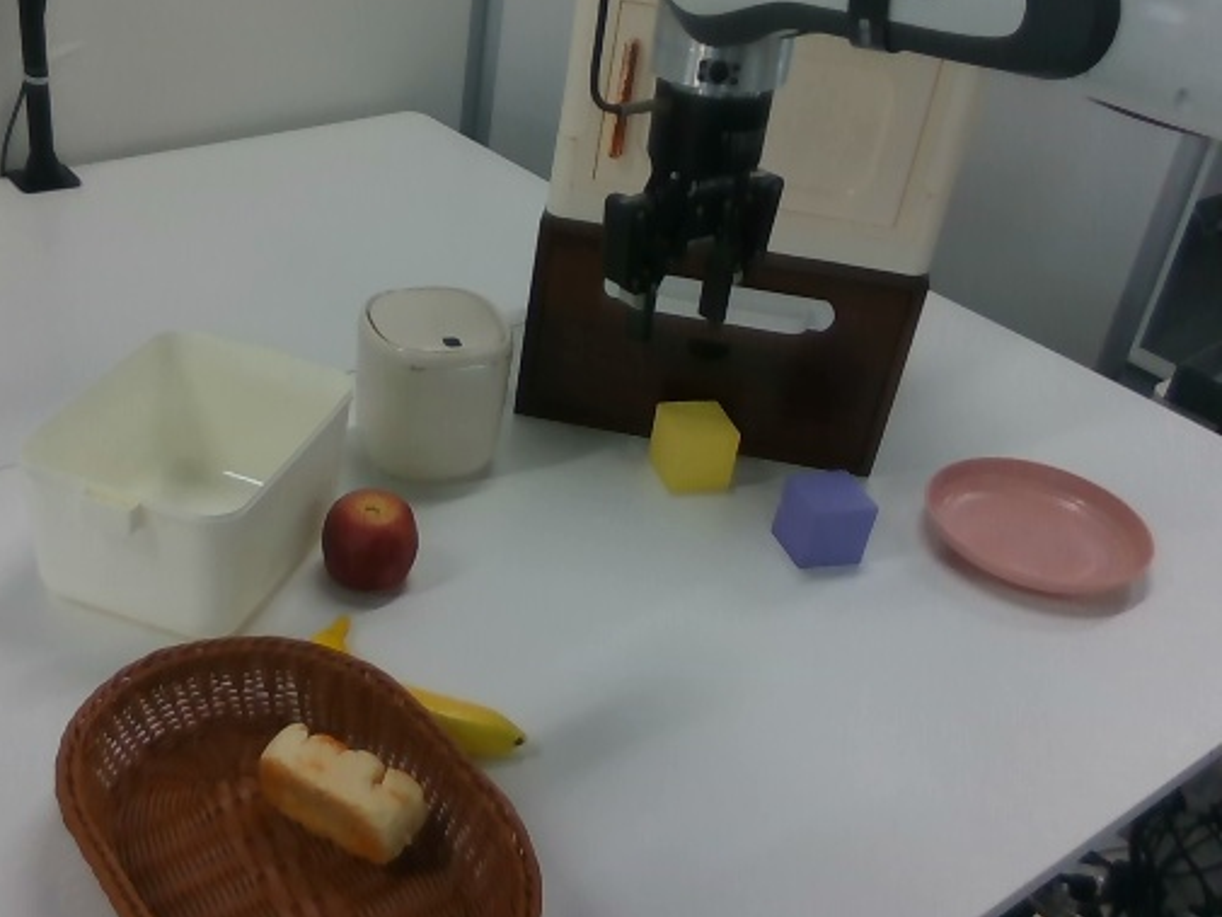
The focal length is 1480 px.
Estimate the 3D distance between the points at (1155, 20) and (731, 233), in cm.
37.5
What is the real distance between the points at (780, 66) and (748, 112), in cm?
3.3
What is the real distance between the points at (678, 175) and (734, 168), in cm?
3.6
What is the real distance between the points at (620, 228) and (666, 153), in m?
0.055
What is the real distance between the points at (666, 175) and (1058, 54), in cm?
32.0
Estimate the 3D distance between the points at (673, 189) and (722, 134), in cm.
4.8
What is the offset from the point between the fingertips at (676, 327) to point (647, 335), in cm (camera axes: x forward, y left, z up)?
-3.0, 2.4, -0.8
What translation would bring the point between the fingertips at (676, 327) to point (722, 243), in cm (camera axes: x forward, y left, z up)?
-2.4, -2.8, 5.5
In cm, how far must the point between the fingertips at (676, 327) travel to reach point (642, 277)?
6.7
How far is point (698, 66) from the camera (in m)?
0.894
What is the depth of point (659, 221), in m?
0.970
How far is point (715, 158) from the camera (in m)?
0.925
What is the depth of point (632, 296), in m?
0.989
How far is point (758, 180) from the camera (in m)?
0.997
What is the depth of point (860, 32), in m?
0.711
